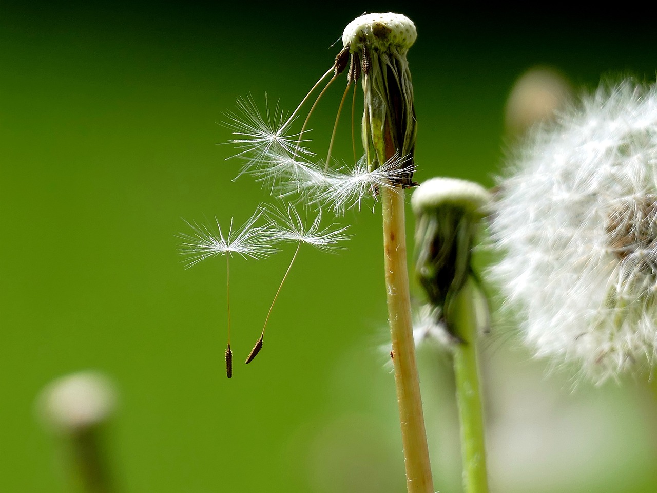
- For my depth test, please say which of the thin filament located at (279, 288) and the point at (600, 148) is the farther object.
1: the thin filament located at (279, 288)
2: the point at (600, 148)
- 2
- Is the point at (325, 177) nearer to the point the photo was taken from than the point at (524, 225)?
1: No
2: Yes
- 2
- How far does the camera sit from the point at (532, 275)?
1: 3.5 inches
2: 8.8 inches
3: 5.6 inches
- 3
